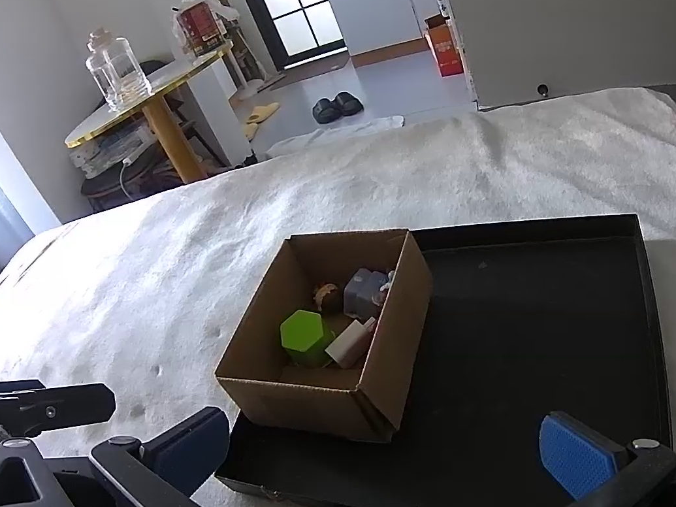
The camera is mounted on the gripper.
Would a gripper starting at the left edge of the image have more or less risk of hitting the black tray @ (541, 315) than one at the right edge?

less

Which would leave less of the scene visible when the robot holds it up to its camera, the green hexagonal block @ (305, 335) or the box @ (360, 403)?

the box

